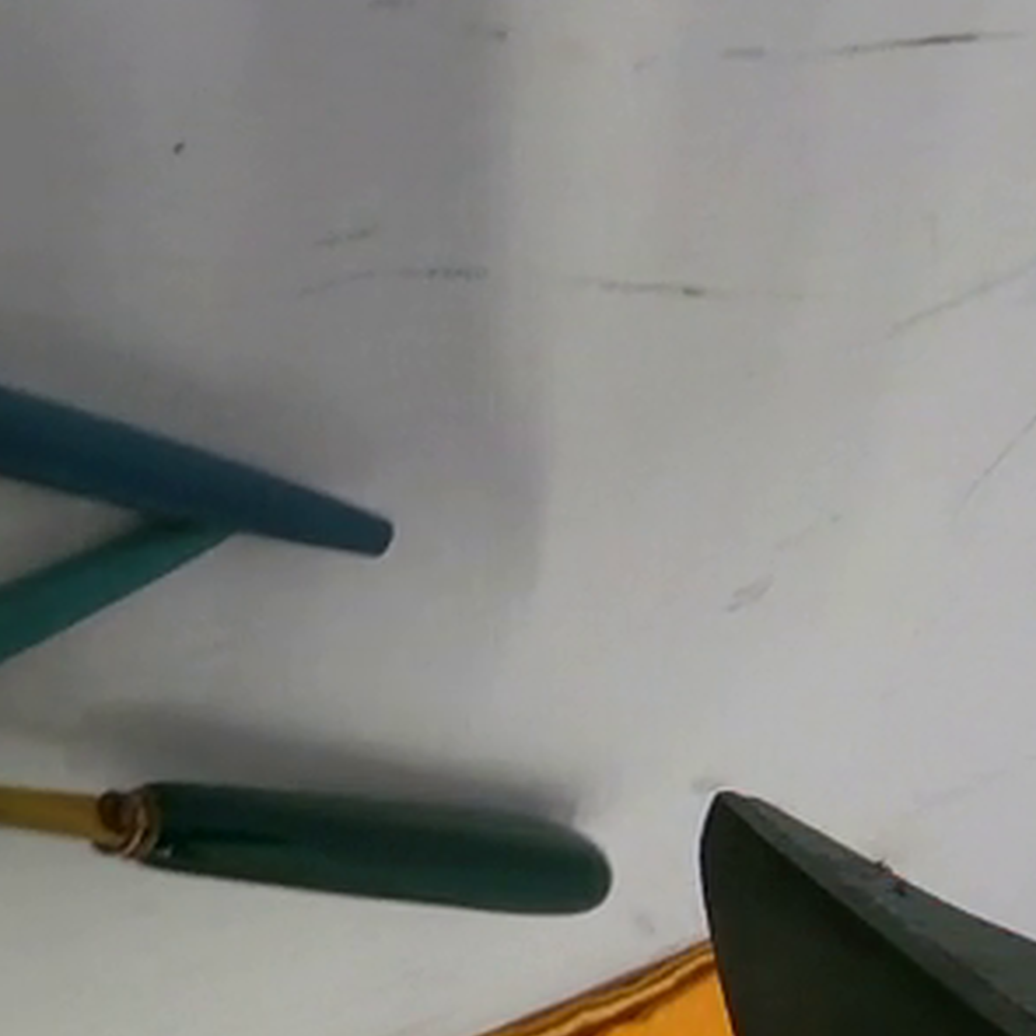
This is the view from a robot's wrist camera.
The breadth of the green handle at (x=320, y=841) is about 12 millimetres.
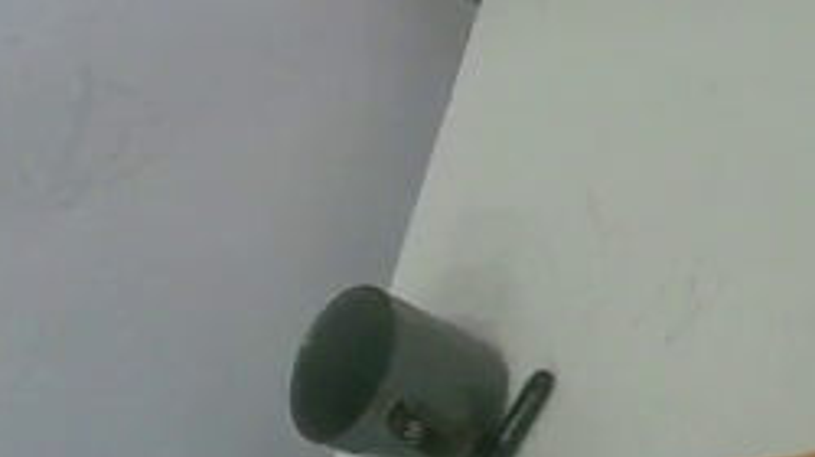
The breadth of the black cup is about 82 millimetres.
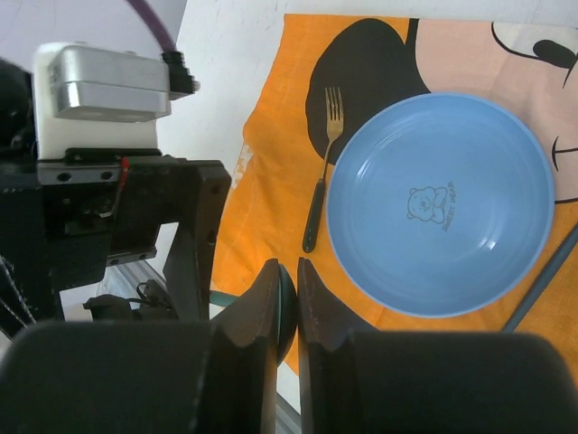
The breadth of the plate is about 193 millimetres.
